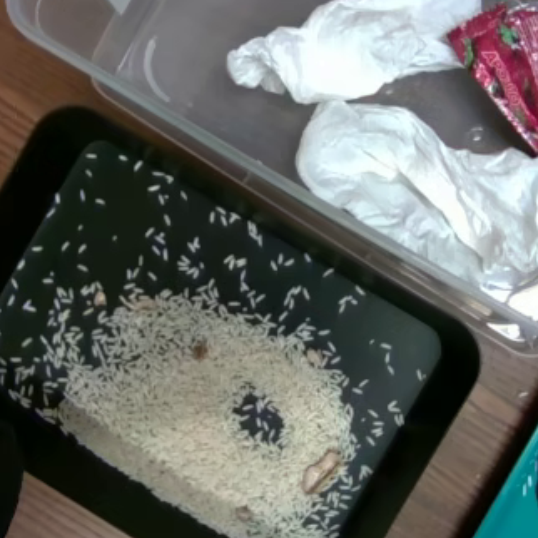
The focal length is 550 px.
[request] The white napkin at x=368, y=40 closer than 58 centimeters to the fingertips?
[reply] yes
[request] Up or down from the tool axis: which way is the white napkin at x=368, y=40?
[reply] up
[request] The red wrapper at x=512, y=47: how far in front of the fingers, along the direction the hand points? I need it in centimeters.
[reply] approximately 23.1 centimeters
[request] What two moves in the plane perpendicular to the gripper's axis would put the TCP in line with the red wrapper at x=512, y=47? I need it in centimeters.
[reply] 11.9 centimeters to the right and 4.7 centimeters up
